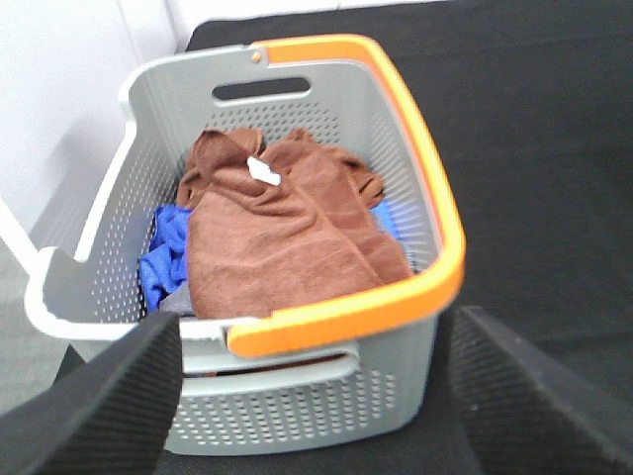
Distance from the fingertips to the towel at (287,233): 0.34 m.
In the left-right direction, the grey laundry basket at (396,139) is displaced from the claw by 0.08 m to the right.
The distance separating the blue cloth at (163,252) from the fingertips is 0.37 m.
Counting only the direction the gripper points, the grey laundry basket at (396,139) is ahead of the jaw tips by 0.33 m.
